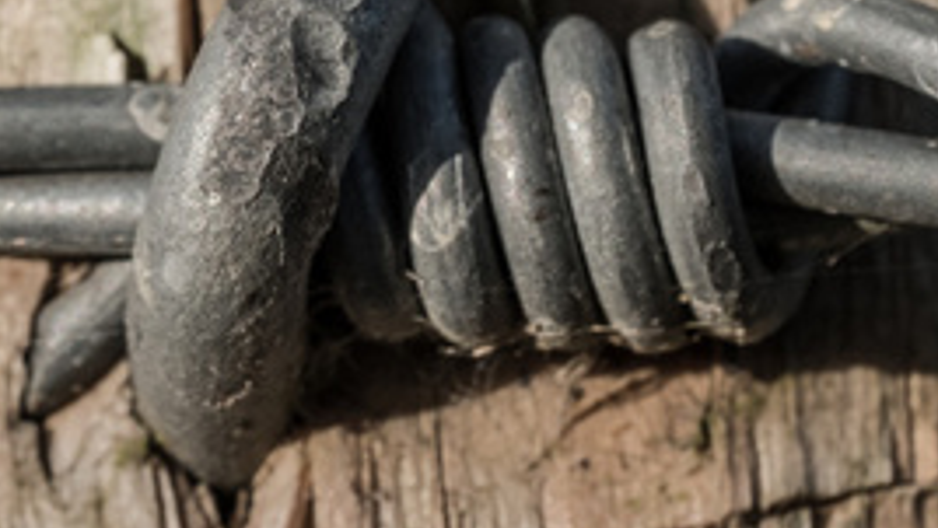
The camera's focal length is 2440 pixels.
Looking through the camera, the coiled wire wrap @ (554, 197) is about 6.3 centimetres away.
